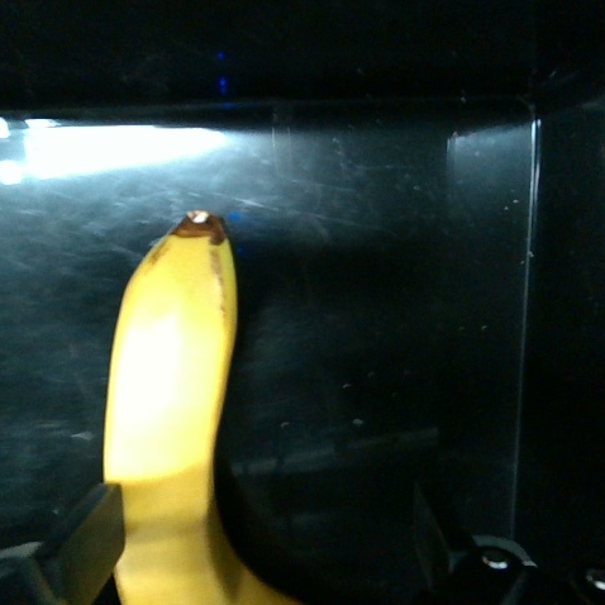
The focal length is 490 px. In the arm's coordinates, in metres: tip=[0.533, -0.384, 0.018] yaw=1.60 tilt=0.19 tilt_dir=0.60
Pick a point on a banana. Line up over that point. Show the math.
Banana: at (166, 429)
Spot straight below the gripper: (268, 452)
Offset right in the picture ≈ -0.030 m
Offset up in the picture ≈ 0.030 m
Picture right, in the arm's axes = (cos(yaw), sin(yaw)) = (cos(1.60), sin(1.60)) = (-0.029, 1.000)
Picture up, in the arm's axes = (-sin(yaw), cos(yaw)) = (-1.000, -0.029)
Move = offset right × picture right + offset up × picture up = -0.030 × (-0.029, 1.000) + 0.030 × (-1.000, -0.029) = (-0.029, -0.031) m
Goal = tip + move = (0.533, -0.384) + (-0.029, -0.031) = (0.504, -0.415) m
Distance to move = √((-0.029)² + (-0.031)²) = 0.042 m
Lined up already (within 0.02 m)? 0.042 ≥ 0.02, so no
